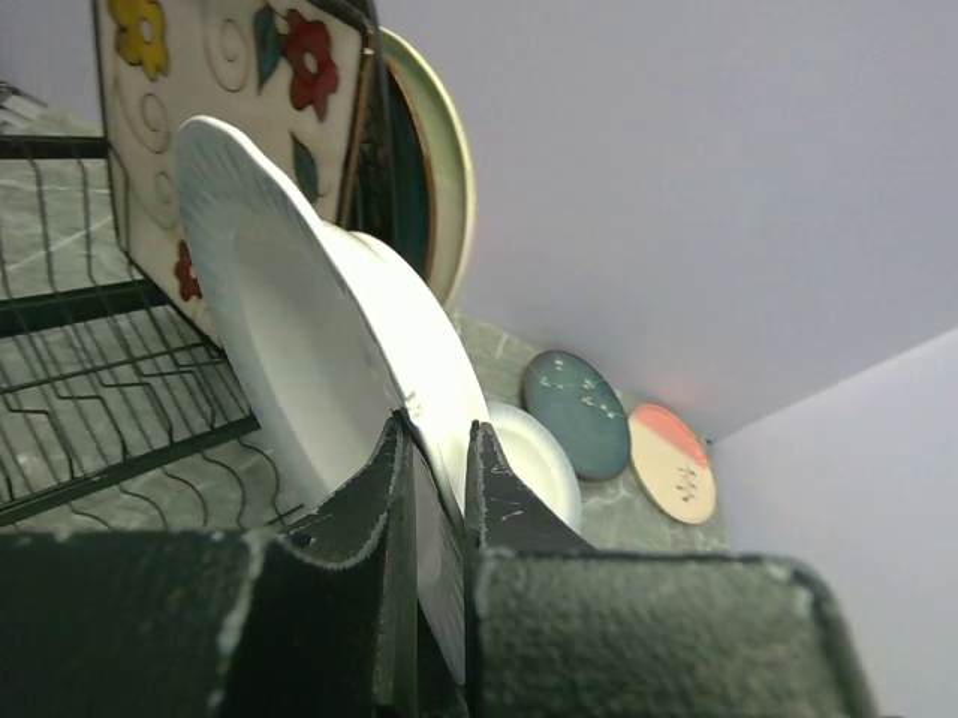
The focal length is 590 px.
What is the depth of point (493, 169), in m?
0.688
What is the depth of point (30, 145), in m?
0.330
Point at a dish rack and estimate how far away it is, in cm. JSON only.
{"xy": [127, 422], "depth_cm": 50.4}
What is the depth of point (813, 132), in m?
0.634
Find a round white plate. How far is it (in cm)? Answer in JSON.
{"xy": [446, 148], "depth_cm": 31.6}
